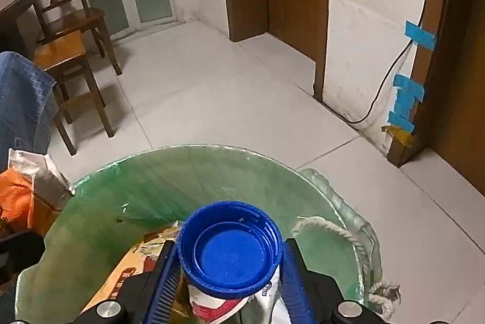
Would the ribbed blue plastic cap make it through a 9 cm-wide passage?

yes

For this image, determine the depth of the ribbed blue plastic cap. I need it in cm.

12.5 cm

